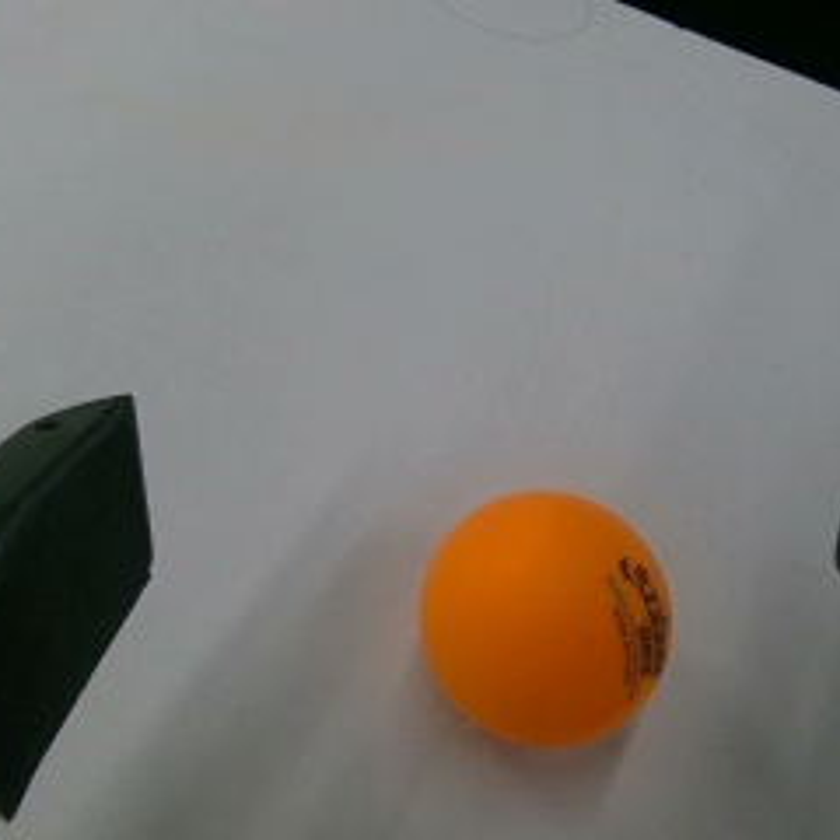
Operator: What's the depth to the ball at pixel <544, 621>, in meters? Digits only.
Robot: 0.107
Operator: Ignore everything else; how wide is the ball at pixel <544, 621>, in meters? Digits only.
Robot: 0.037
